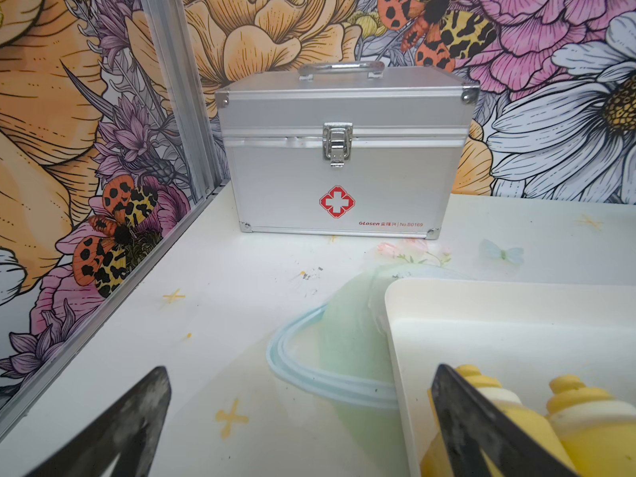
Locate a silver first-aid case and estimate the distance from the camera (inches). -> (344, 164), 11 in
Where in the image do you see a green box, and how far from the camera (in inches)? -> Green box not visible.
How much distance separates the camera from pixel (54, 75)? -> 10 in.
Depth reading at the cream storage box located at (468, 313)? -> 10 in.
